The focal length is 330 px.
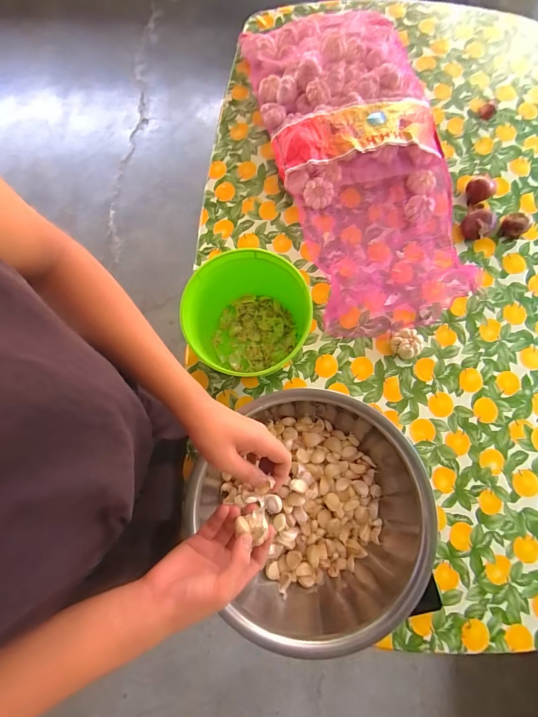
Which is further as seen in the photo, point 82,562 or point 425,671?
point 425,671

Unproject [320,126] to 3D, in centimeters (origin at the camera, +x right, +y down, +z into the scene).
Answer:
(10.9, -49.2, 70.5)

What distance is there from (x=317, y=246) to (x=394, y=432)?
1.399 ft

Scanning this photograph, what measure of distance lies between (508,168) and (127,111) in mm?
1759

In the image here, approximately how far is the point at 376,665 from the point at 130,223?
2047 millimetres

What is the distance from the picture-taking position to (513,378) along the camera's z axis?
660mm

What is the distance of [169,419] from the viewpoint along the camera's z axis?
1.589 ft

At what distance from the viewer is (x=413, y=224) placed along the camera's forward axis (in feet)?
2.314

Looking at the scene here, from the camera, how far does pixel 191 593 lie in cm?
34.6

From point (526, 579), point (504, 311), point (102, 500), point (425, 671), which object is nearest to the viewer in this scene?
point (102, 500)

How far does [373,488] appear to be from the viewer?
0.597m

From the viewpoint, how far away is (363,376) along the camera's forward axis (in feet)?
2.187

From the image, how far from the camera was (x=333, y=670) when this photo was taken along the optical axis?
46.85 inches

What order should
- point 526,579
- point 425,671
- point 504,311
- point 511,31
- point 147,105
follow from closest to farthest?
point 526,579
point 504,311
point 511,31
point 425,671
point 147,105

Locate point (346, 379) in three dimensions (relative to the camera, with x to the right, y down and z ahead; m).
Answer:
(0.155, 0.042, 0.668)

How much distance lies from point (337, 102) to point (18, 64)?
1.926 metres

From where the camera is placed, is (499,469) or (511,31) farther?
(511,31)

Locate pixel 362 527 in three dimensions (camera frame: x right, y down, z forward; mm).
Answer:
(164, 296, 585)

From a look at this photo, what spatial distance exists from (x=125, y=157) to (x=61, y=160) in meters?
0.302

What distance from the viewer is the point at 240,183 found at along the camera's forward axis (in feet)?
2.496

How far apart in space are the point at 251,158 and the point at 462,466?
0.797m

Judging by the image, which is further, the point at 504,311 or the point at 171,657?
the point at 171,657

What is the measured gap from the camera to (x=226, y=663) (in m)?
1.204
